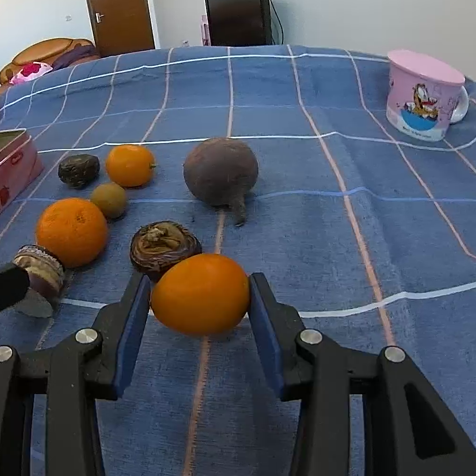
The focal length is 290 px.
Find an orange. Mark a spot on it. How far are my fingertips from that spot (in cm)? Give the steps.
Where the fingertips would meet: pixel (197, 285), depth ≈ 12.9 cm
Orange: pixel (201, 296), depth ≈ 10.1 cm
Ahead = object depth − fingertip depth = 10.1 − 12.9 = -2.8 cm
Right of the fingertips ≈ 0.1 cm
Down from the fingertips ≈ -0.4 cm
Straight-line distance = √(ahead² + right² + down²) = √((-2.8)² + 0.1² + (-0.4)²) = 2.8 cm
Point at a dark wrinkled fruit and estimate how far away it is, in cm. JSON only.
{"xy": [77, 170], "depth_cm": 23.0}
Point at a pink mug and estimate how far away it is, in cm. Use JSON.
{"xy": [427, 97], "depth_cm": 21.8}
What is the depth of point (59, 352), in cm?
6.4
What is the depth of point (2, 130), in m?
0.43
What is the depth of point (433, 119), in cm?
23.0
